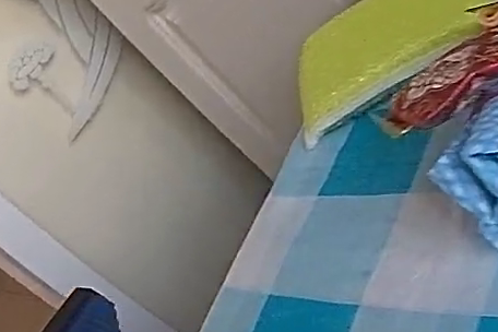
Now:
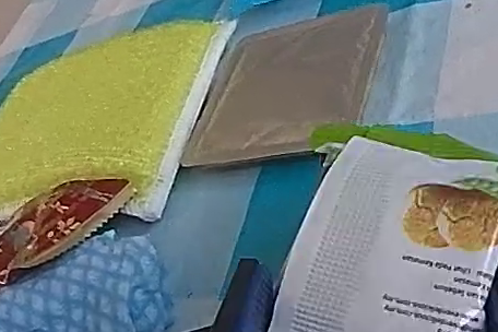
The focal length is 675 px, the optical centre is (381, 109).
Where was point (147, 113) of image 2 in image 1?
out of view
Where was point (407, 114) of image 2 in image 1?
out of view
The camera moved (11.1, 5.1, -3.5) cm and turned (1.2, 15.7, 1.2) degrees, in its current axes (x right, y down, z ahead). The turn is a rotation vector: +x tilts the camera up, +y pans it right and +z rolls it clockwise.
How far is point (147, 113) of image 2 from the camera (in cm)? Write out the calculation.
Match in image 1: out of view, so can't triangulate
Depth ≈ 22.3 cm
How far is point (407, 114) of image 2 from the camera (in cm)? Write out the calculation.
Match in image 1: out of view, so can't triangulate
Depth ≈ 19.8 cm
